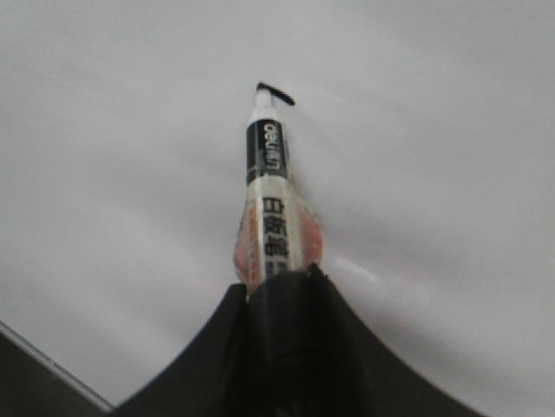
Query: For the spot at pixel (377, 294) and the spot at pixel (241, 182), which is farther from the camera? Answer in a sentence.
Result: The spot at pixel (241, 182) lies farther out.
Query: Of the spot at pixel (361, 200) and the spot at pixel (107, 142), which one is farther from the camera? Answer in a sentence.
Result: It would be the spot at pixel (107, 142).
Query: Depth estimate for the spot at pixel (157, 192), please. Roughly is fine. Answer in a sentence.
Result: The spot at pixel (157, 192) sits about 9 inches away.
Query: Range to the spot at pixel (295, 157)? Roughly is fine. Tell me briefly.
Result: Estimated at 8 inches.
